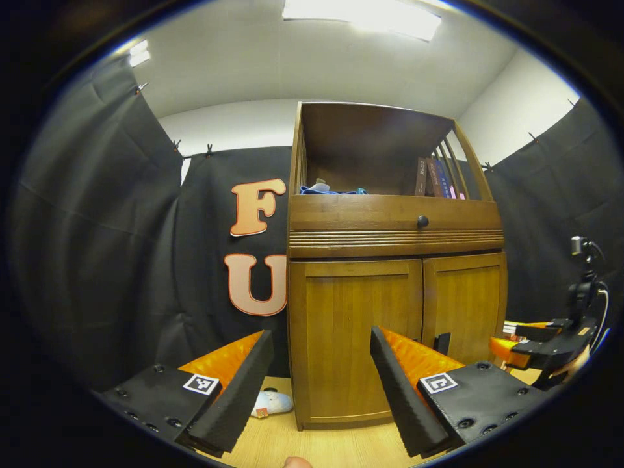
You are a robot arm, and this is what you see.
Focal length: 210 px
Point (192, 355) appears at a camera distance of 70.2 cm.
Point (354, 365) sits 35.6 cm from the camera.
The distance from the camera to point (238, 233) is 91.0 cm.
Point (238, 233) and point (354, 365) are 77.0 cm apart.
Between point (355, 309) and point (285, 359), the object deeper in the scene is point (285, 359).
Point (320, 253) is at a depth of 40.3 cm.
The camera sees point (336, 247) at a depth of 40.4 cm.
